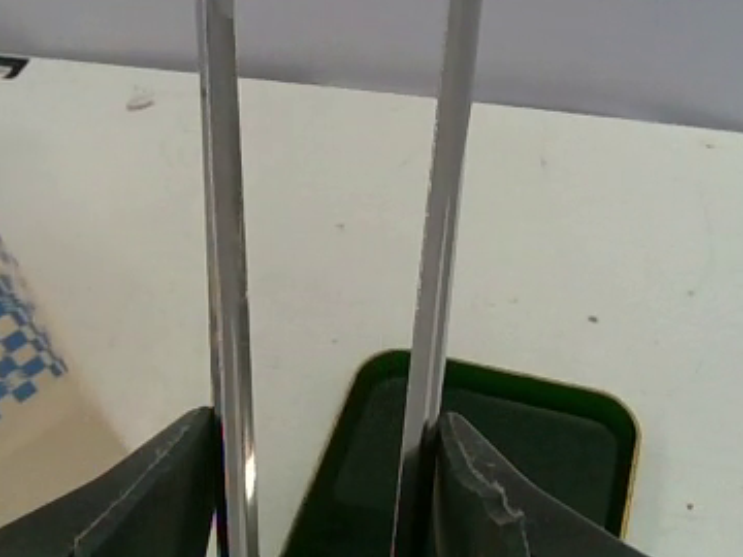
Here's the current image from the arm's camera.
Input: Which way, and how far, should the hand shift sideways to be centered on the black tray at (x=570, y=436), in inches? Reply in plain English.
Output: Laterally, the black tray at (x=570, y=436) lies away from the gripper tips by 5.4 in right.
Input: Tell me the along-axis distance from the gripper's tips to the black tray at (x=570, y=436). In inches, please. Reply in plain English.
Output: The forward offset of the black tray at (x=570, y=436) from the gripper's fingertips along the gripper's pointing direction is 7.7 in.
